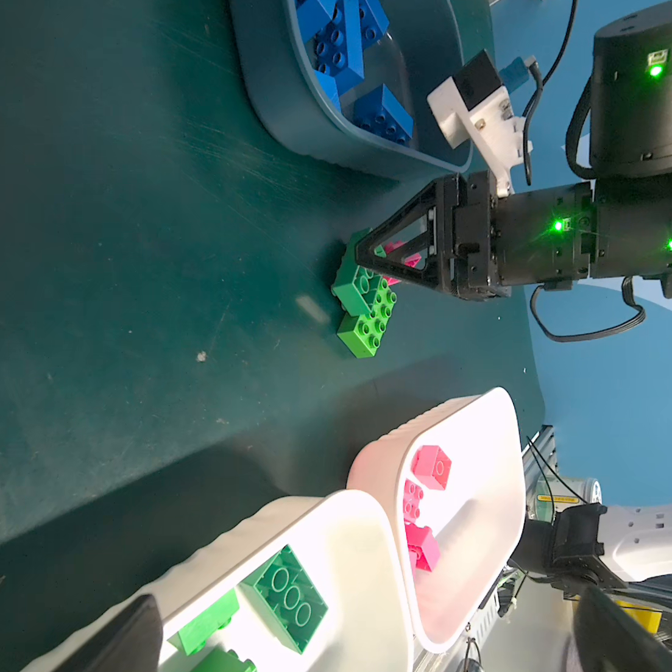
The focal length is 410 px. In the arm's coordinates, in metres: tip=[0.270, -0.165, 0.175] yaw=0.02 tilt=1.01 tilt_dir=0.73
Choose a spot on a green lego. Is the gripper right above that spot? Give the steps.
Green lego: at (288, 602)
Spot straight below the gripper: (102, 502)
Error right in the image ≈ 0.101 m
Error up in the image ≈ -0.070 m
Image right, in the arm's axes = (cos(yaw), sin(yaw)) = (cos(0.02), sin(0.02)) = (1.000, 0.020)
Image up, in the arm's axes = (-sin(yaw), cos(yaw)) = (-0.020, 1.000)
Move = error right * image right + error up * image up = 0.101 * (1.000, 0.020) + (-0.070) * (-0.020, 1.000) = (0.102, -0.068) m
Goal = tip + move = (0.270, -0.165) + (0.102, -0.068) = (0.372, -0.233) m
Length of the move = sqrt(0.102^2 + (-0.068)^2) = 0.123 m
Lined up (within 0.02 m)? 0.123 >= 0.02, so no
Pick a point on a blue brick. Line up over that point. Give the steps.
Blue brick: at (337, 41)
Spot straight below the gripper: (102, 502)
Error right in the image ≈ 0.126 m
Error up in the image ≈ 0.298 m
Image right, in the arm's axes = (cos(yaw), sin(yaw)) = (cos(0.02), sin(0.02)) = (1.000, 0.020)
Image up, in the arm's axes = (-sin(yaw), cos(yaw)) = (-0.020, 1.000)
Move = error right * image right + error up * image up = 0.126 * (1.000, 0.020) + 0.298 * (-0.020, 1.000) = (0.120, 0.301) m
Goal = tip + move = (0.270, -0.165) + (0.120, 0.301) = (0.390, 0.136) m
Length of the move = sqrt(0.120^2 + 0.301^2) = 0.324 m
Lined up already (within 0.02 m)? 0.324 >= 0.02, so no
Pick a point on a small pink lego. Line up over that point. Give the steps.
Small pink lego: at (422, 544)
Spot straight below the gripper: (102, 502)
Error right in the image ≈ 0.245 m
Error up in the image ≈ -0.069 m
Image right, in the arm's axes = (cos(yaw), sin(yaw)) = (cos(0.02), sin(0.02)) = (1.000, 0.020)
Image up, in the arm's axes = (-sin(yaw), cos(yaw)) = (-0.020, 1.000)
Move = error right * image right + error up * image up = 0.245 * (1.000, 0.020) + (-0.069) * (-0.020, 1.000) = (0.246, -0.064) m
Goal = tip + move = (0.270, -0.165) + (0.246, -0.064) = (0.516, -0.229) m
Length of the move = sqrt(0.246^2 + (-0.064)^2) = 0.254 m
Lined up already (within 0.02 m)? 0.254 >= 0.02, so no
